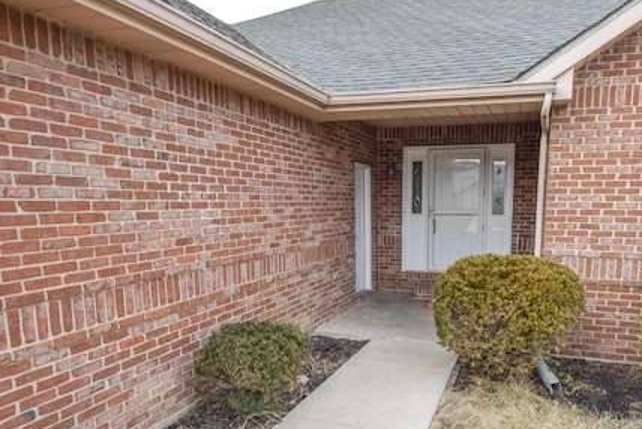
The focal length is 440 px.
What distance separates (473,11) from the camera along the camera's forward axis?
6970 millimetres

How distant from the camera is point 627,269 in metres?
4.03

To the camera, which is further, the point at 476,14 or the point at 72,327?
the point at 476,14

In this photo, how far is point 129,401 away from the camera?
3140mm

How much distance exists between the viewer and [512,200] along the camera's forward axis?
22.6 ft

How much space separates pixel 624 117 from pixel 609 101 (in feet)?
0.71

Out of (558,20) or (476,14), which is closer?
(558,20)

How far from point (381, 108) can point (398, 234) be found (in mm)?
3159

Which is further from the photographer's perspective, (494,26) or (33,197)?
(494,26)

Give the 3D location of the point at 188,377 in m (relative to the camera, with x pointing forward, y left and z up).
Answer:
(3.62, 1.04, -1.32)

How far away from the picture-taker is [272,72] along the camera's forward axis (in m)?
4.02

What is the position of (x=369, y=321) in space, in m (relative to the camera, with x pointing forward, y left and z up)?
(6.03, -0.70, -1.51)

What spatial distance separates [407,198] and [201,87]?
14.7ft

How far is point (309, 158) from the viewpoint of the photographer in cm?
567

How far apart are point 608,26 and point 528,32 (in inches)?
73.6

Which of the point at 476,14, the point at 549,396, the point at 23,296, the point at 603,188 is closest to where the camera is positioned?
the point at 23,296

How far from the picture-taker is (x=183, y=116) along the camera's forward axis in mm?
3691

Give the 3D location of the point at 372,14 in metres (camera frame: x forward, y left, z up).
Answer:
(8.04, -0.96, 3.48)

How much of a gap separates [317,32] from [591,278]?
5760 mm

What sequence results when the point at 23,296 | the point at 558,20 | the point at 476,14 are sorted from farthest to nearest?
the point at 476,14 > the point at 558,20 > the point at 23,296

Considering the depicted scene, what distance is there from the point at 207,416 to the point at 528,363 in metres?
2.80

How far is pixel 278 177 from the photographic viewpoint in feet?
16.3

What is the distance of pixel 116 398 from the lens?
305 cm
